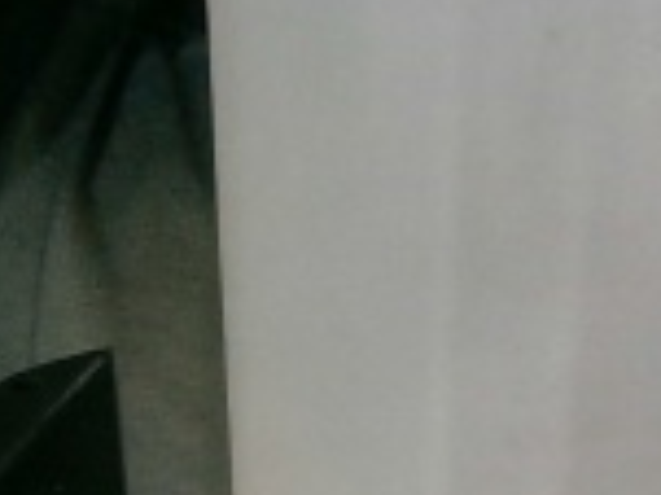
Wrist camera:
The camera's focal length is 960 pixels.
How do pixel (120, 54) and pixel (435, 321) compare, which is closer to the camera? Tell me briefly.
Looks like pixel (435, 321).

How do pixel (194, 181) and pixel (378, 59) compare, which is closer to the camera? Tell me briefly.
Looks like pixel (378, 59).

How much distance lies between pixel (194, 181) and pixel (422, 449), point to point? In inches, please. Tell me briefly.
Somewhere around 6.4 inches.

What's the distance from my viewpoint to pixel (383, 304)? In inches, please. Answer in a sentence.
I'd estimate 8.4 inches.

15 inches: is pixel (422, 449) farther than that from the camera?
nope

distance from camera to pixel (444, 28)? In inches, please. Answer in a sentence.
I'd say 8.4 inches.

